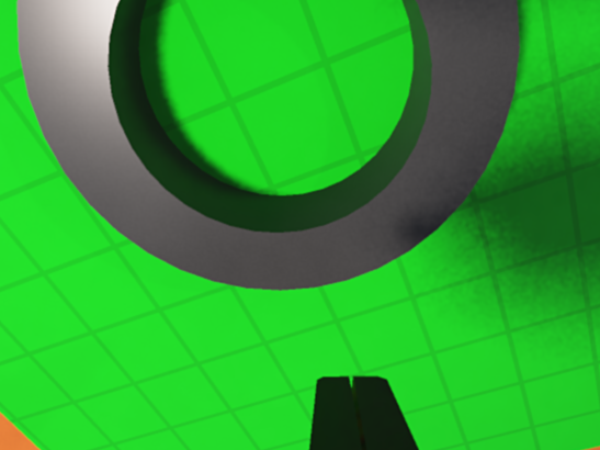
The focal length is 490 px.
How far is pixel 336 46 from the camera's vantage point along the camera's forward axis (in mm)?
135

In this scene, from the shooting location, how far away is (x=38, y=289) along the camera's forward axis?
17.6cm

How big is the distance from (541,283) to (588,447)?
0.100 metres

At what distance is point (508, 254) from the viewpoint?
0.166 meters

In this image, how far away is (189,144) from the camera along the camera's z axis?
14.9cm

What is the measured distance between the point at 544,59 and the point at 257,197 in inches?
3.59

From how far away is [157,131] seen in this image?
142 mm

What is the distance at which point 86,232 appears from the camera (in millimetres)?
164

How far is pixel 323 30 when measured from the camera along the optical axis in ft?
0.435

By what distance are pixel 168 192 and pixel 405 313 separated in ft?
0.320

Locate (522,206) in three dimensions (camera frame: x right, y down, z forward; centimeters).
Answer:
(7.2, -0.6, 15.7)

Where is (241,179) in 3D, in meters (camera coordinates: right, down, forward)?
(-0.018, -0.014, 0.154)

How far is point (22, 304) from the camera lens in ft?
0.589

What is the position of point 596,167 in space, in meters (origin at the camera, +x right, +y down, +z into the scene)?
(0.092, -0.018, 0.150)

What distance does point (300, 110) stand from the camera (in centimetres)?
14.3

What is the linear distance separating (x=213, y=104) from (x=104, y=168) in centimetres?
3.6
